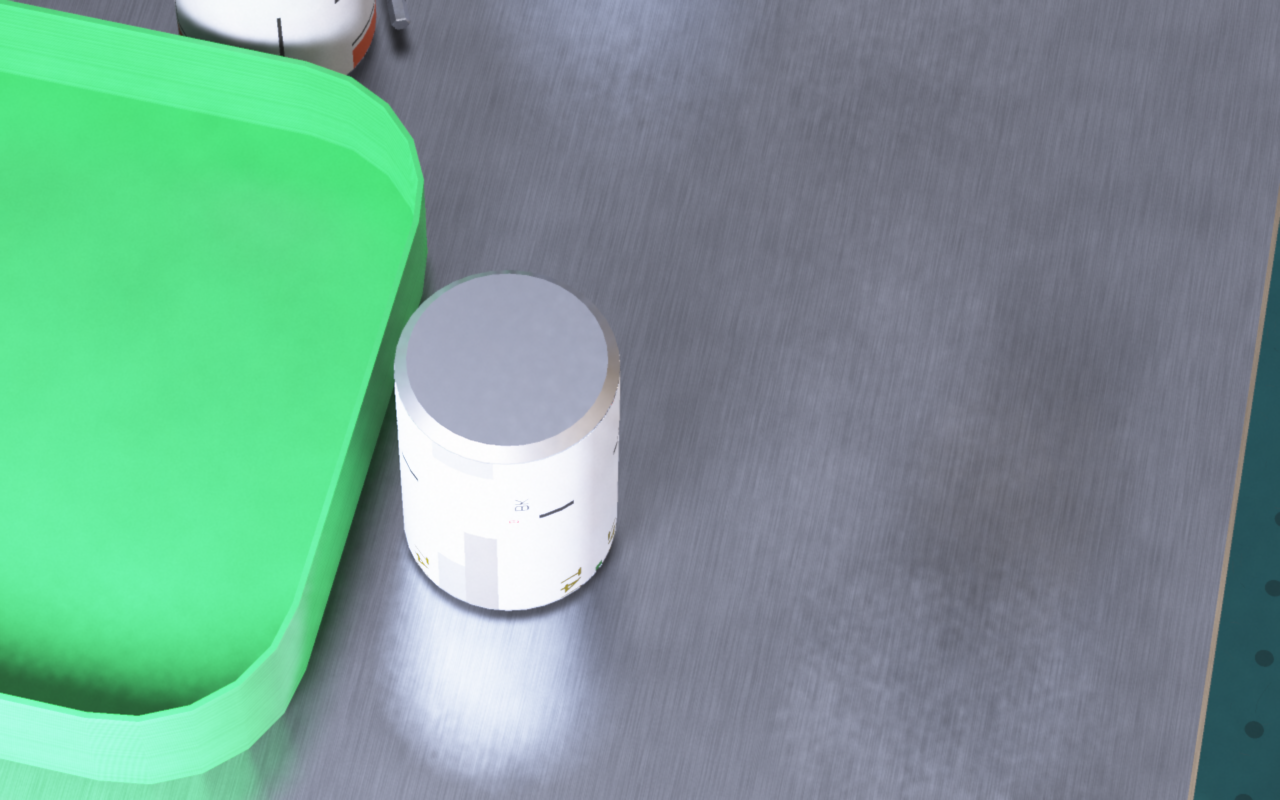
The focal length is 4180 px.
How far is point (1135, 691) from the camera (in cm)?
143.1
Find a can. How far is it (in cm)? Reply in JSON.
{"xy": [508, 438], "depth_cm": 135.1}
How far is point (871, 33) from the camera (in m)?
1.569
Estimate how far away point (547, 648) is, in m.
1.436
